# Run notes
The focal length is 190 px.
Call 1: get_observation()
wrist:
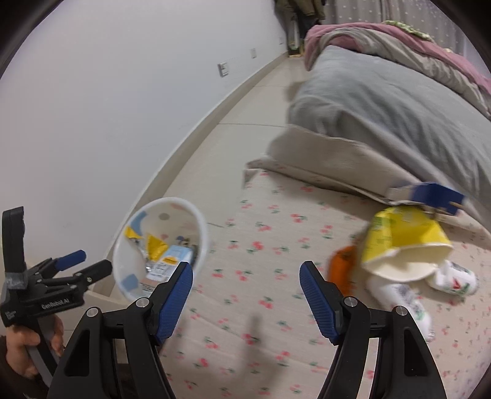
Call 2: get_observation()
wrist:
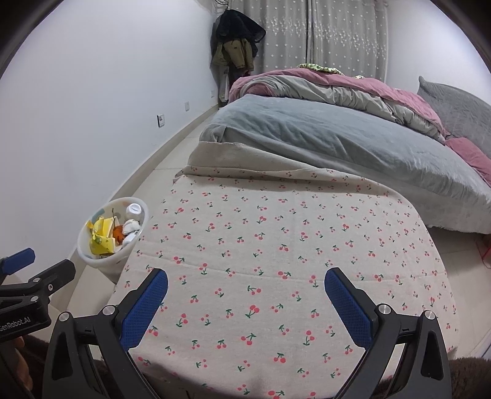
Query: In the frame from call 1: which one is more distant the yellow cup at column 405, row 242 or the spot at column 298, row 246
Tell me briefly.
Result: The spot at column 298, row 246, I'd say.
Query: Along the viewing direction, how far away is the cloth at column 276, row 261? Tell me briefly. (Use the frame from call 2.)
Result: Close to 10.1 inches.
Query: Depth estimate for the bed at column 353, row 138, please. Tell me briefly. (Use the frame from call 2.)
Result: 14.6 inches.
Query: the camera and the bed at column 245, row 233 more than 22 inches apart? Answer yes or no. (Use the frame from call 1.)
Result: No
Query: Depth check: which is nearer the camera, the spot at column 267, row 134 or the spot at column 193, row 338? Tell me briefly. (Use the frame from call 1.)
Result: The spot at column 193, row 338 is closer.
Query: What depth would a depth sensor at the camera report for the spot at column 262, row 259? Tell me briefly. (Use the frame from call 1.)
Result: The camera is 8.5 inches from the spot at column 262, row 259.
